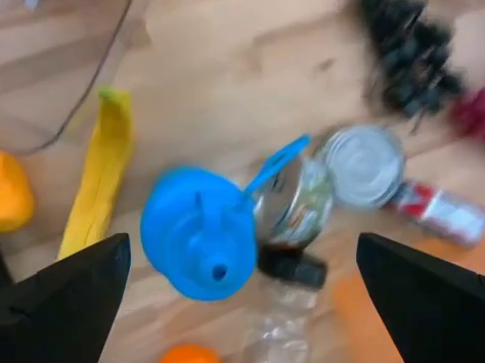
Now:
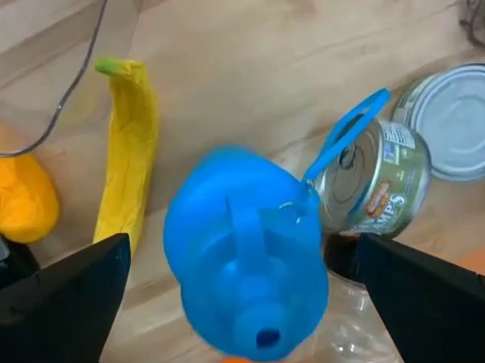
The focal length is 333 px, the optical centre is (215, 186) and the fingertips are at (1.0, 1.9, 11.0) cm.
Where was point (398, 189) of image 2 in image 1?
[311, 209]
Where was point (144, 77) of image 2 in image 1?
[128, 104]
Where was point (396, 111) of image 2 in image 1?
[316, 153]
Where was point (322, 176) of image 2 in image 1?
[259, 197]
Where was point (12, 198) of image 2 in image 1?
out of view
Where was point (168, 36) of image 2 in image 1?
[147, 73]
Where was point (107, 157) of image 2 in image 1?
[84, 166]
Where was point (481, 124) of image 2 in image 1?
[373, 168]
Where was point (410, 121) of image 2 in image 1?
[325, 160]
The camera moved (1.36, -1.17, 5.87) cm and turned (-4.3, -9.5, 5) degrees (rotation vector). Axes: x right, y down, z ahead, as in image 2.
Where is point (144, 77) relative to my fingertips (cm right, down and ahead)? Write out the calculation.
Same point in image 1: (128, 104)
Lens distortion: small
Corrected for the turn = (128, 104) rotated by (4.3, 9.5, -5) degrees = (176, 85)
Parallax in x = 176 - 144 = 32 px
Pixels from centre = 176 - 215 = -39 px
Depth = (focal length · move right - pixels from centre · move ahead) / parallax = (333 · 1.36 - (-39) · 5.87) / 32 = (452.88 - (-228.93)) / 32 = 681.81 / 32 = 21.3 cm
Right of the camera = (x - centre x) · depth / focal length = (144 - 215) · 21.3 / 333 = -4.5 cm
Down from the camera = (y - centre y) · depth / focal length = (77 - 186) · 21.3 / 333 = -7.0 cm
Offset = (right, down, depth) - fingertips = (-4.5, -7.0, 21.3) - (1.0, 1.9, 11.0) = (-5.5, -8.9, 10.3) cm
Between the fingers? no
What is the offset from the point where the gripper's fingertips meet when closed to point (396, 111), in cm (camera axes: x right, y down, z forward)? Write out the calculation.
Same point in image 1: (316, 153)
Lens distortion: small, but the shift is too small to rely on once the turn is undone
Depth by eye ≈ 25.4 cm
Right of the camera = (x - centre x) · depth / focal length = (396 - 215) · 25.4 / 333 = 13.8 cm
Down from the camera = (y - centre y) · depth / focal length = (111 - 186) · 25.4 / 333 = -5.7 cm
Offset = (right, down, depth) - fingertips = (13.8, -5.7, 25.4) - (1.0, 1.9, 11.0) = (12.8, -7.6, 14.4) cm
Between the fingers? no
